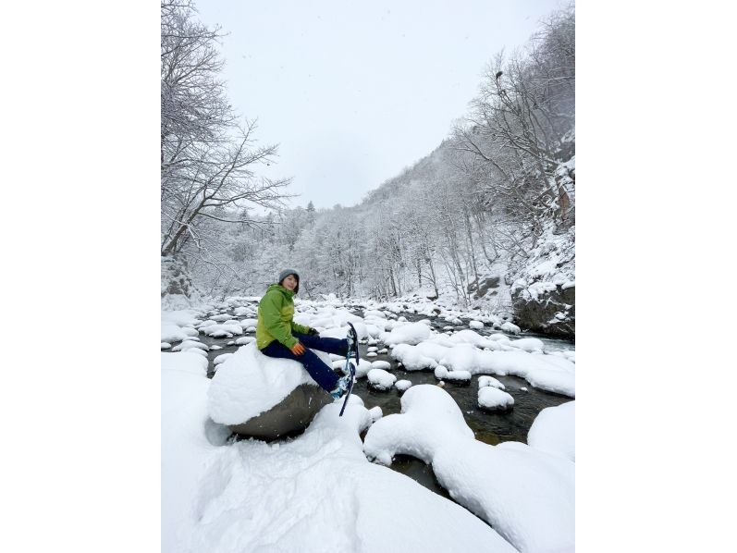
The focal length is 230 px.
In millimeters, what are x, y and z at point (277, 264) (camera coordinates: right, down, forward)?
(-2046, -262, 5118)

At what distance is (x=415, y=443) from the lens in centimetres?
181

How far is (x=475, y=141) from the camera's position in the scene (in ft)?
21.2

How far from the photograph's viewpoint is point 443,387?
10.1 feet

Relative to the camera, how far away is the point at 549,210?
313 centimetres

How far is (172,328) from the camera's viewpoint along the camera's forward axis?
4.17 metres

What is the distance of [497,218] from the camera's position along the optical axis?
6.54m

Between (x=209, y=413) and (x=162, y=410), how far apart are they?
0.41m

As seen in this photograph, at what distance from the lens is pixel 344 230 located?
826 centimetres

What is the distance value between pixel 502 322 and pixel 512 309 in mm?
448

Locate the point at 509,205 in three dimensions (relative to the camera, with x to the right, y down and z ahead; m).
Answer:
(2.95, -1.48, 4.73)

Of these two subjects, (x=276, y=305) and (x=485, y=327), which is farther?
(x=485, y=327)

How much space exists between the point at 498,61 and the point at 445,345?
480 cm

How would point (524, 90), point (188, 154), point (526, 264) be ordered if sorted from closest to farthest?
point (188, 154) → point (524, 90) → point (526, 264)

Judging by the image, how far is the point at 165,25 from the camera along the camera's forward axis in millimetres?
2546

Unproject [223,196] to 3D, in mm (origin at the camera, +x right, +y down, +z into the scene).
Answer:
(-2284, -1260, 3562)

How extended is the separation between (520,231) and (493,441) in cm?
409

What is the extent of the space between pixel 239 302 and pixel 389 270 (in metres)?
7.34

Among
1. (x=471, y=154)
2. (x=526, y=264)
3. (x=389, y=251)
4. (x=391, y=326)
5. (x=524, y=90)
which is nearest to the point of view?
(x=524, y=90)

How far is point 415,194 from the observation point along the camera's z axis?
1193 cm

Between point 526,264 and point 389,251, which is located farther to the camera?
point 389,251

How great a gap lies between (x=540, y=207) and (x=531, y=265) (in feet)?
5.25
